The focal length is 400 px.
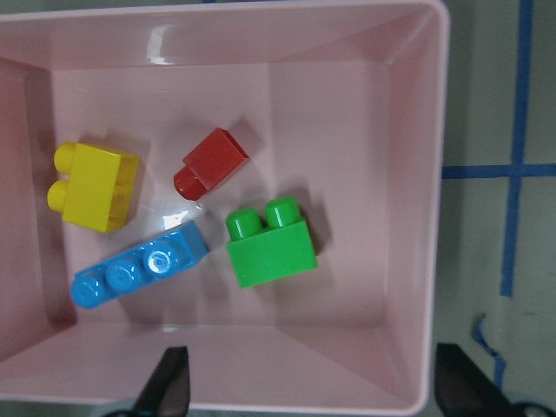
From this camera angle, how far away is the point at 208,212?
34.1 centimetres

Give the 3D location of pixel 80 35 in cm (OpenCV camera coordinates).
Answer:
(-12.7, -11.0, 25.5)

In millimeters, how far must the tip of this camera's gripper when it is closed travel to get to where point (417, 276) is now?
120

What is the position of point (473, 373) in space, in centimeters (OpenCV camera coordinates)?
(5.9, 5.0, 12.2)

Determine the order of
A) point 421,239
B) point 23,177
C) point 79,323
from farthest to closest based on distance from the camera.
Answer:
point 79,323 → point 23,177 → point 421,239

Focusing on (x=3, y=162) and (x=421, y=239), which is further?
(x=3, y=162)

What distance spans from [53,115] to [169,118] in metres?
0.101

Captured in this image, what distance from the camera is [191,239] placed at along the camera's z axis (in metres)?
0.321

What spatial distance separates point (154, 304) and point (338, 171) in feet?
0.648

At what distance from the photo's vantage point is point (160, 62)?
0.316 metres

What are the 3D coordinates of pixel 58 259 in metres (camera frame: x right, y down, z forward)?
(-0.196, 0.045, 0.358)

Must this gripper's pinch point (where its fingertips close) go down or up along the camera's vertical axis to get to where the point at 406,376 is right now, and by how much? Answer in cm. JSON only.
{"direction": "down", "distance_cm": 5.4}

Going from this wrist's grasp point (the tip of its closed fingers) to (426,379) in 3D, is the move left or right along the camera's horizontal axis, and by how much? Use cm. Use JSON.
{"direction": "right", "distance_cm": 7.6}

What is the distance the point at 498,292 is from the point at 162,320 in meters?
0.287

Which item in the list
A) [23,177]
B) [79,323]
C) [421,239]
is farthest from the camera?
[79,323]

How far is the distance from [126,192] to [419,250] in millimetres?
233

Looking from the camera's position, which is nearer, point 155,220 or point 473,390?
point 473,390

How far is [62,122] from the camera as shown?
1.116 feet

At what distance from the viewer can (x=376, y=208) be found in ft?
1.084

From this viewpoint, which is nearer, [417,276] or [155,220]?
[417,276]

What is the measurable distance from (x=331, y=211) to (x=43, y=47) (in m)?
0.242

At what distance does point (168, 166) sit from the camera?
0.339 meters

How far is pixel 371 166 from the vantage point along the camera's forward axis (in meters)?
0.326

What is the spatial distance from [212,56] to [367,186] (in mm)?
157

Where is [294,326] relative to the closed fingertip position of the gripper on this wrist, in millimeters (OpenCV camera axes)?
(1, 44, 190)

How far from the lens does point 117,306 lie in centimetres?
36.0

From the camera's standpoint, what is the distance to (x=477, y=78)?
0.314 m
